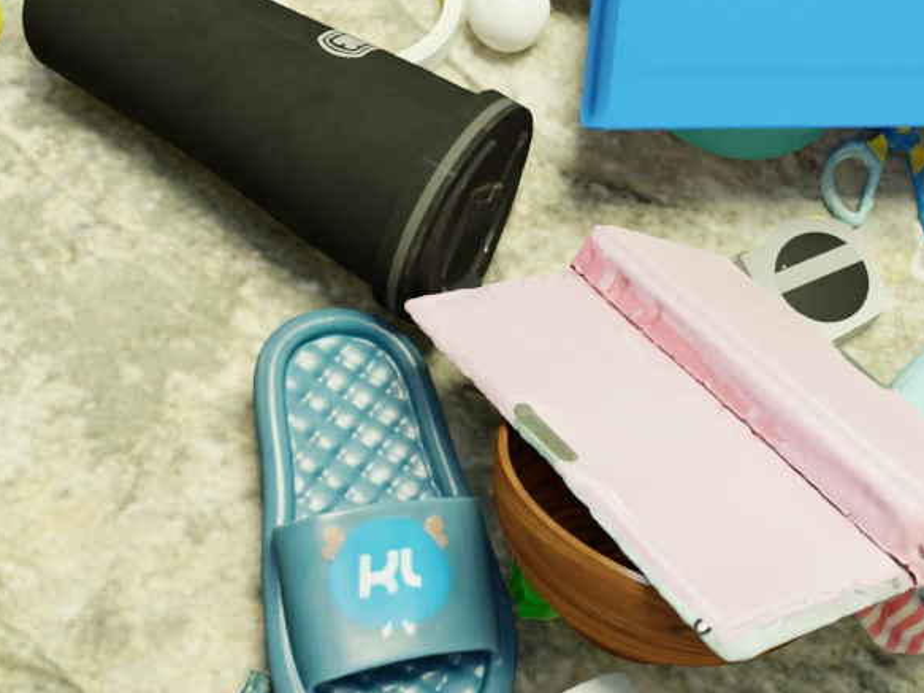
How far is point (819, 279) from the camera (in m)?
0.698
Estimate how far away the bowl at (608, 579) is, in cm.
57.3
